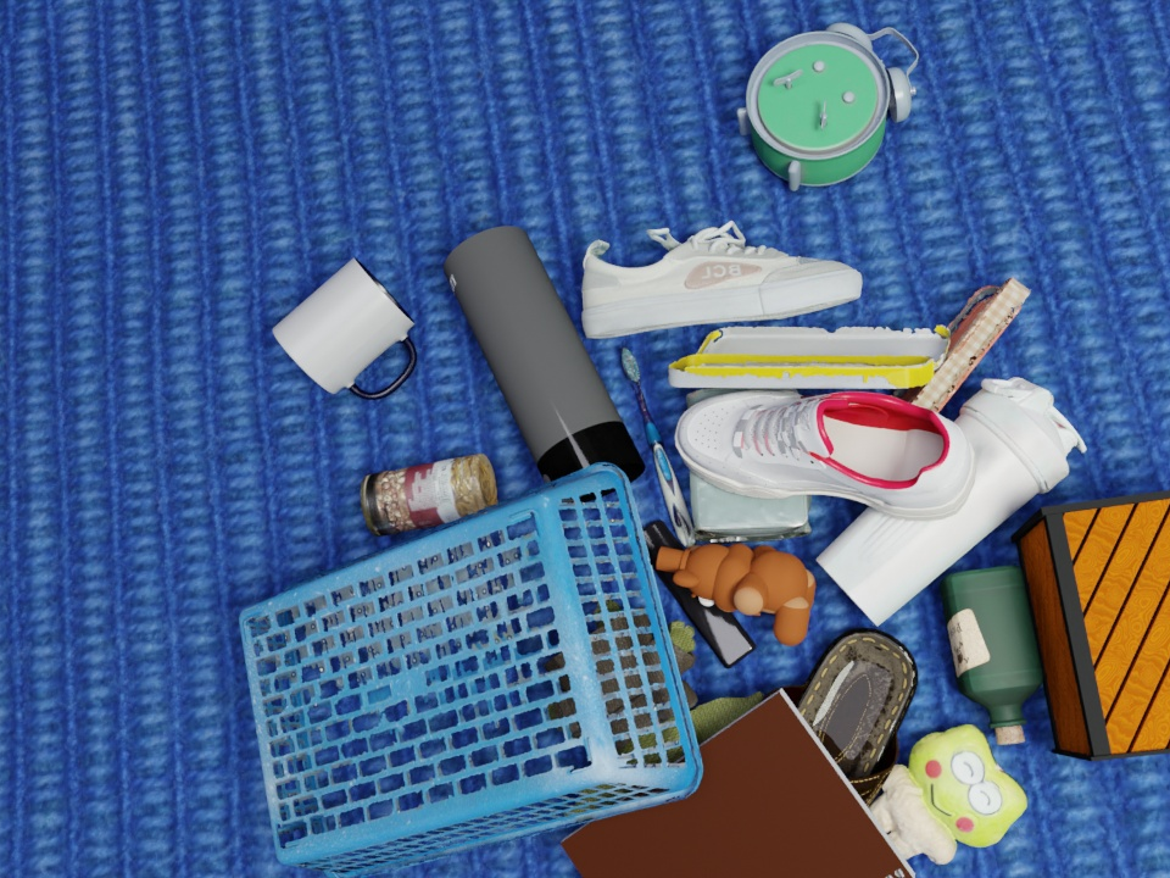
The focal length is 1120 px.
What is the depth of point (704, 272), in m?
0.908
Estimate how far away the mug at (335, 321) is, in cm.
100.7
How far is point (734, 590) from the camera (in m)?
0.868
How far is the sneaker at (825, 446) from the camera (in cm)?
83.8
